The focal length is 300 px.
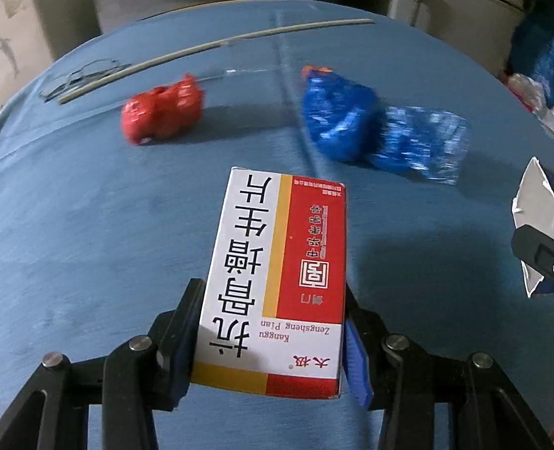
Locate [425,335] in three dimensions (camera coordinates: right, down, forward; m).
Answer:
(0.095, 0.071, 0.170)

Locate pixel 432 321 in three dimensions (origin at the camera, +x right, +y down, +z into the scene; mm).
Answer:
(102, 65, 175)

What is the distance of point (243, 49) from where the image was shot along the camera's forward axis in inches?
14.75

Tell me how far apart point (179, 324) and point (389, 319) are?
0.139 m

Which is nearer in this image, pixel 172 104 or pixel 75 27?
pixel 172 104

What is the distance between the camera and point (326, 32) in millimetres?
423

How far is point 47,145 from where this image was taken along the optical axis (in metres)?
0.262

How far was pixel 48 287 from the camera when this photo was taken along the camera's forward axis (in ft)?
0.579

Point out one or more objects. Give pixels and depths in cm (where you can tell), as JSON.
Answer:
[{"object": "long thin stick", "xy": [192, 49], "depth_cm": 36.9}, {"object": "toothpaste box", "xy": [551, 214]}, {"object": "crumpled red wrapper", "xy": [162, 112], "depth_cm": 23.0}, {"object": "blue tablecloth", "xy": [92, 214], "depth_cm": 21.4}]

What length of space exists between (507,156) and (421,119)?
0.571 feet

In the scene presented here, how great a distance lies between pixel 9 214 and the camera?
210mm

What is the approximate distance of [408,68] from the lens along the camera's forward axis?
36.7 centimetres

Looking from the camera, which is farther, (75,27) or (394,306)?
(75,27)

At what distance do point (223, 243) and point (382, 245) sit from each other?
0.138 m

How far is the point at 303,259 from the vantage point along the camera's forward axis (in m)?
0.104

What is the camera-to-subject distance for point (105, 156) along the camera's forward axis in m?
0.251

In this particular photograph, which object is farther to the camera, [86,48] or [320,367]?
[86,48]

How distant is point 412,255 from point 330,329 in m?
0.136
